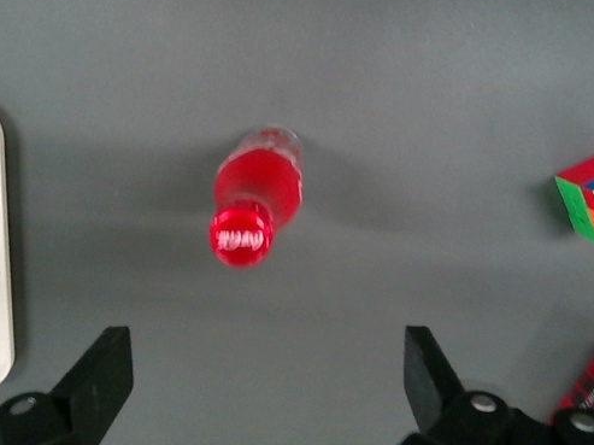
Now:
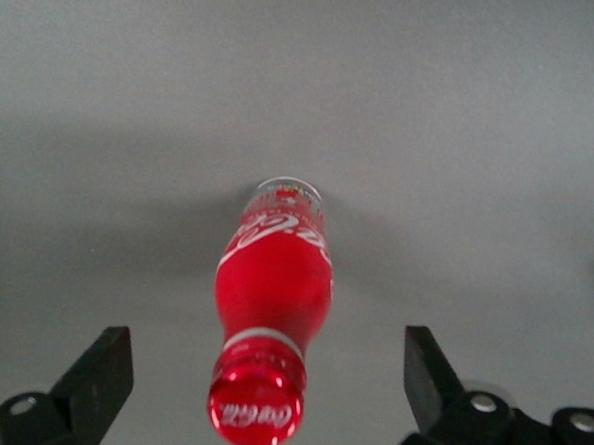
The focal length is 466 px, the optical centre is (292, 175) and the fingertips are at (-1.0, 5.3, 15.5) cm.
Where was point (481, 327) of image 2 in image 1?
[438, 245]
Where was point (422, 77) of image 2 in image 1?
[376, 38]
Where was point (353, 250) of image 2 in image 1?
[327, 183]
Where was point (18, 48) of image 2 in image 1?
[50, 30]
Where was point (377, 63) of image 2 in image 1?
[339, 28]
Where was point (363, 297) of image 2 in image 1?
[338, 223]
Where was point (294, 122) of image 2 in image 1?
[275, 79]
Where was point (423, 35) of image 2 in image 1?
[374, 4]
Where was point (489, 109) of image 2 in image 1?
[432, 61]
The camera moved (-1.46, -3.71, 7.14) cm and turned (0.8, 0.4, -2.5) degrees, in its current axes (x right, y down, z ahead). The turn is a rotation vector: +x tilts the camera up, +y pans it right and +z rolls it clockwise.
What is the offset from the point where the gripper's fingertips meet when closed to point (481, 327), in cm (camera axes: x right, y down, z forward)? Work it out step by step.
In image 1: (438, 245)
Lens distortion: small
Without the rotation = (438, 245) rotated by (-0.8, -0.4, 2.5) degrees = (431, 258)
Shift in y = 258 - 327 = -69 px
Pixels from centre = 258 - 175 = 83 px
Depth = (focal length * move down - pixels from centre * move ahead) / shift = (466 * (-3.71) - 83 * 7.14) / (-69) = (-1728.86 - 592.62) / (-69) = -2321.48 / (-69) = 33.6 cm
Right of the camera: about 13.7 cm
Down from the camera: about 11.1 cm
From the fingertips = (right, down, depth) - fingertips = (13.7, 11.1, 33.6) - (-1.0, 5.3, 15.5) = (14.7, 5.8, 18.1) cm
Between the fingers? no
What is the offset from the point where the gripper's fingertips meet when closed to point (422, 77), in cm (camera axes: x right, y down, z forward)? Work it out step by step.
In image 1: (376, 38)
Lens distortion: small
Without the rotation = (376, 38) rotated by (-0.8, -0.4, 2.5) degrees = (378, 49)
Shift in x = 378 - 422 = -44 px
Pixels from centre = 378 - 292 = 86 px
Depth = (focal length * move right - pixels from centre * move ahead) / shift = (466 * (-1.46) - 86 * 7.14) / (-44) = (-680.36 - 614.04) / (-44) = -1294.4 / (-44) = 29.4 cm
Right of the camera = (x - centre x) * depth / focal length = (422 - 292) * 29.4 / 466 = 8.2 cm
Down from the camera = (y - centre y) * depth / focal length = (77 - 175) * 29.4 / 466 = -6.2 cm
From the fingertips = (right, down, depth) - fingertips = (8.2, -6.2, 29.4) - (-1.0, 5.3, 15.5) = (9.2, -11.5, 13.9) cm
Between the fingers? no
